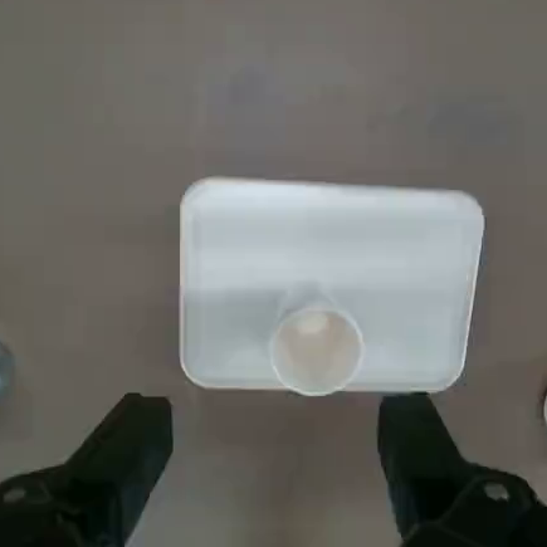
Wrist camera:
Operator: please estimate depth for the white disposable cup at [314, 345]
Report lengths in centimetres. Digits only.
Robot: 51.0
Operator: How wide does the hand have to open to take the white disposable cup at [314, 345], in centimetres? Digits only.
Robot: 9.3
